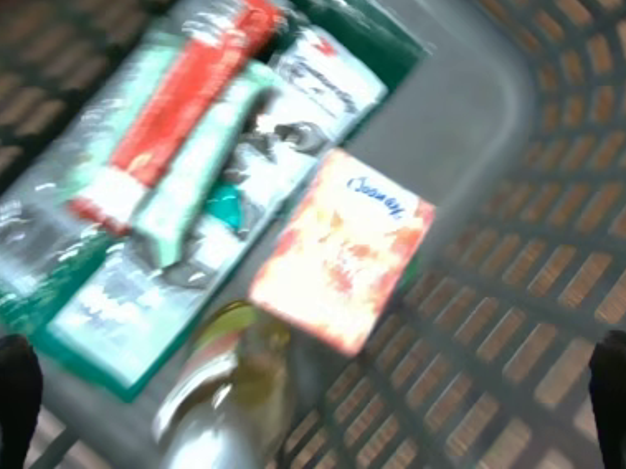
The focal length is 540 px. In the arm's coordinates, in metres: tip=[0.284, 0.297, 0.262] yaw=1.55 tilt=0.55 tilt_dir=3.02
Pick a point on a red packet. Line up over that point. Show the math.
Red packet: pixel (326, 279)
Going straight down, the gripper lands at: (296, 280)
Error right in the image ≈ 0.013 m
Error up in the image ≈ 0.000 m
Image right, in the arm's axes = (cos(yaw), sin(yaw)) = (cos(1.55), sin(1.55)) = (0.021, 1.000)
Image up, in the arm's axes = (-sin(yaw), cos(yaw)) = (-1.000, 0.021)
Move = error right × image right + error up × image up = 0.013 × (0.021, 1.000) + 0.000 × (-1.000, 0.021) = (0.000, 0.013) m
New position = tip + move = (0.284, 0.297) + (0.000, 0.013) = (0.284, 0.310) m
Length of the move = √(0.000² + 0.013²) = 0.013 m
Lined up before the move (within 0.02 m)? 0.013 < 0.02, so yes
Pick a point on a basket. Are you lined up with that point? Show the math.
Basket: pixel (611, 123)
Going straight down, the gripper lands at: (296, 280)
Error right in the image ≈ 0.160 m
Error up in the image ≈ 0.076 m
Image right, in the arm's axes = (cos(yaw), sin(yaw)) = (cos(1.55), sin(1.55)) = (0.021, 1.000)
Image up, in the arm's axes = (-sin(yaw), cos(yaw)) = (-1.000, 0.021)
Move = error right × image right + error up × image up = 0.160 × (0.021, 1.000) + 0.076 × (-1.000, 0.021) = (-0.073, 0.162) m
New position = tip + move = (0.284, 0.297) + (-0.073, 0.162) = (0.211, 0.459) m
Length of the move = √((-0.073)² + 0.162²) = 0.178 m
Lined up (within 0.02 m)? 0.178 ≥ 0.02, so no
